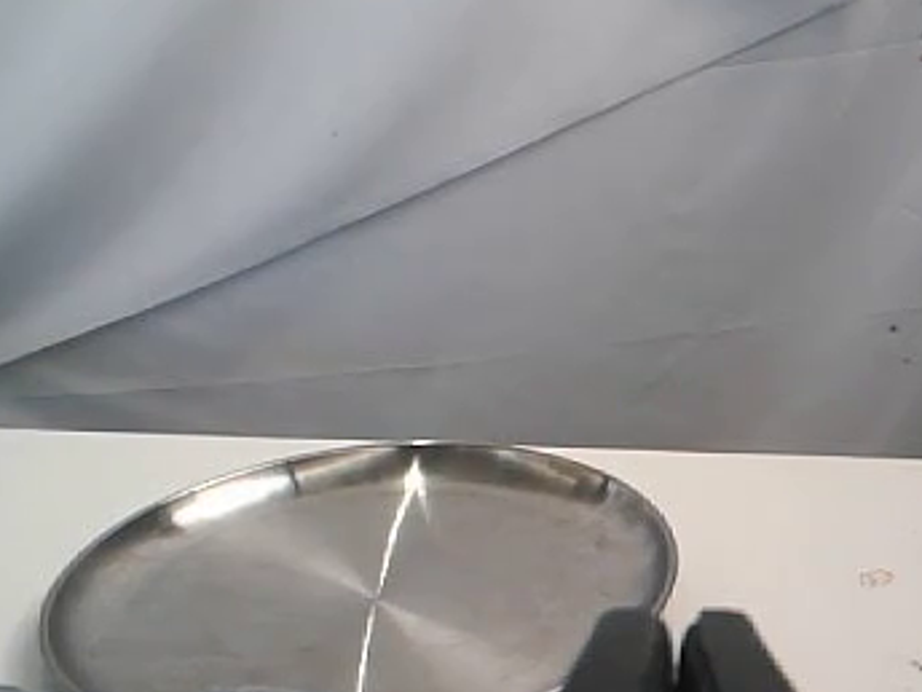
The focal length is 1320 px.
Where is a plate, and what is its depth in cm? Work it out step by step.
Pixel: (435, 580)
Edge pixels: (68, 566), (665, 595)
Size in pixels = sqrt((665 - 68)**2 + (595 - 566)**2) = 598 px
Physical size ~ 25.7 cm
Distance = focal length * physical size / size in pixels = 1320 * 25.7 / 598 = 56.7 cm
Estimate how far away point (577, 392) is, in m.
1.288
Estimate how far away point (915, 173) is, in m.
1.199
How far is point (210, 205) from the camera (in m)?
1.225
